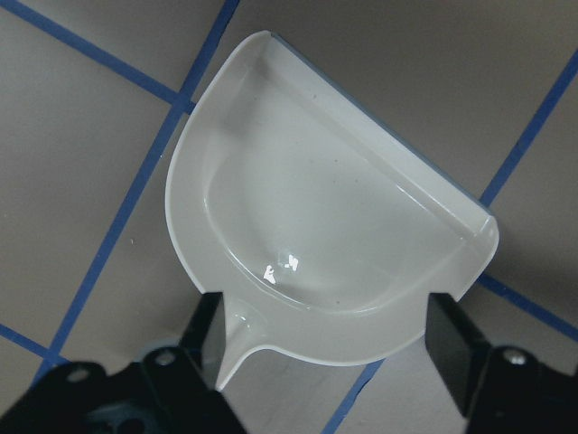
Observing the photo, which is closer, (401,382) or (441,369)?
(441,369)

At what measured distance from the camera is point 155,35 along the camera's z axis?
0.304 m

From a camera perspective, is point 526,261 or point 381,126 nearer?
point 381,126

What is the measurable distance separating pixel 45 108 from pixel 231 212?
16.5cm

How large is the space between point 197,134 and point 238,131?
0.030 m

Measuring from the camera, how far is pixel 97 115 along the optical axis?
0.323 metres

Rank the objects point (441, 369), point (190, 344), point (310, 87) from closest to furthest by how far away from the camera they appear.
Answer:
1. point (190, 344)
2. point (441, 369)
3. point (310, 87)

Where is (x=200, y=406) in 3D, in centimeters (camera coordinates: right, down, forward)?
(-2.0, 4.1, 9.0)

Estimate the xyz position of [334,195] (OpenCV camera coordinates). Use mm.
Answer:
(31, -15, 315)

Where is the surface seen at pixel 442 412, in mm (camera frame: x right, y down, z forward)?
(124, 163, 345)

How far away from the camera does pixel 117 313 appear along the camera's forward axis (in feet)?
1.127

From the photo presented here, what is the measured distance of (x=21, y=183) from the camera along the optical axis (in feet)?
1.084

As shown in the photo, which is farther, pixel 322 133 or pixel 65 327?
pixel 65 327

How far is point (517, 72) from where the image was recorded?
1.015 ft

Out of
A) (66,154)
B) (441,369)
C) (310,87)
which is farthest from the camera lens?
(66,154)

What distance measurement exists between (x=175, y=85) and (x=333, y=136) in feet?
0.403

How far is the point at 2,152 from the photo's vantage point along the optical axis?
1.061 ft

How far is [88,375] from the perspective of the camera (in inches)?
3.90

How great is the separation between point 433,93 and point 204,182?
183 mm

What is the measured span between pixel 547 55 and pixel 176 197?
0.957 feet

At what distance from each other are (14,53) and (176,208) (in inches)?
6.74

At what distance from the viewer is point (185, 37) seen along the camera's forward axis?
30.3cm

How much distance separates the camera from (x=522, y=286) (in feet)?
1.084
